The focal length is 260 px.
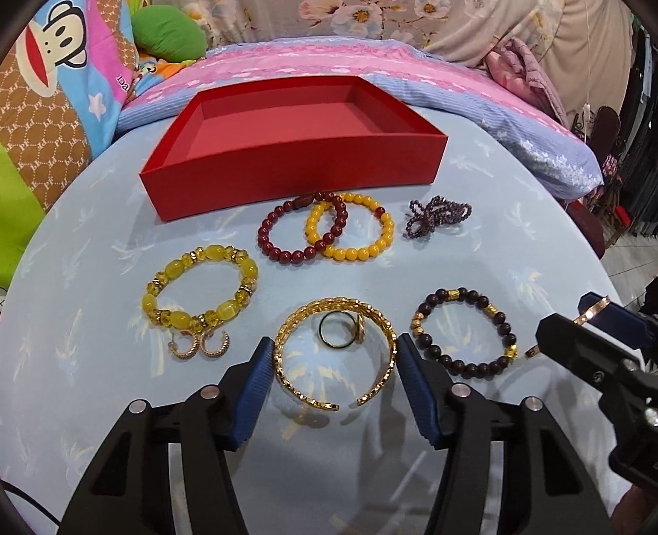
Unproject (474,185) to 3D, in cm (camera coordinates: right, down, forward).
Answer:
(14.7, -8.4, 22.8)

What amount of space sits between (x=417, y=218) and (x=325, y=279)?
0.264ft

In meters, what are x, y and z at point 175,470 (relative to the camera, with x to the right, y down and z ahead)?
(-0.076, 0.099, 0.083)

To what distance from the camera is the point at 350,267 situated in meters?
0.162

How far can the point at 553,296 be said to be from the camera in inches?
5.91

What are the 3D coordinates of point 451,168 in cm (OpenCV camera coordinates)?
(12.9, -10.5, 24.3)

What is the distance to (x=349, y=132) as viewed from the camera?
0.278 m

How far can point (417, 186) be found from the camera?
0.217m

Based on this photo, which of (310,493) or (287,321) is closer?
(310,493)

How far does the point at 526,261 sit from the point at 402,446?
17.0 cm

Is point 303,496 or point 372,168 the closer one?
point 303,496

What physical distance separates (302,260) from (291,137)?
18.1 centimetres

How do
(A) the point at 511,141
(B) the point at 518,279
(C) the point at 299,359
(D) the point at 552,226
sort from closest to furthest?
(C) the point at 299,359, (B) the point at 518,279, (D) the point at 552,226, (A) the point at 511,141

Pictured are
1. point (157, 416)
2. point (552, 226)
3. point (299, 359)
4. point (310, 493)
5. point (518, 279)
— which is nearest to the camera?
point (157, 416)

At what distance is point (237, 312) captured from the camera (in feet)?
0.458

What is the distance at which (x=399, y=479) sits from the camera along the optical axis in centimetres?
8.8

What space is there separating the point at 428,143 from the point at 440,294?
120 millimetres

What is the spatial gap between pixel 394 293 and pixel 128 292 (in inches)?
7.04

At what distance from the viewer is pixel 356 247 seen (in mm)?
172

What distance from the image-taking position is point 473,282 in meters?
0.157

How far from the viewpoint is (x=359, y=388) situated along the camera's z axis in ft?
0.385

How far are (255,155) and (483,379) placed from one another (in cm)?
19.7

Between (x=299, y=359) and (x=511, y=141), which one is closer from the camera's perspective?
(x=299, y=359)
